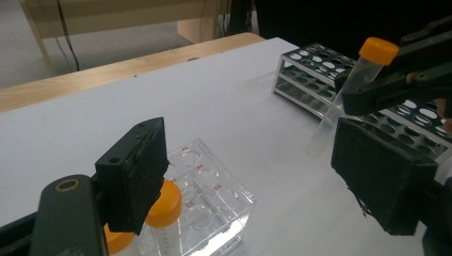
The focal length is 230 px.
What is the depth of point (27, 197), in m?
0.23
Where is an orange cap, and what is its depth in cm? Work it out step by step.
Location: (378, 50)
Edge pixels: (364, 44), (393, 58)
Apparent size = sqrt((393 - 364)^2 + (58 - 44)^2) = 32 px
Physical size ≈ 2.0 cm
Distance = focal length * physical size / apparent size = 230 * 2.0 / 32 = 14.4 cm
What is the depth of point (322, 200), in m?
0.26
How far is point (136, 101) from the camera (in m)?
0.36
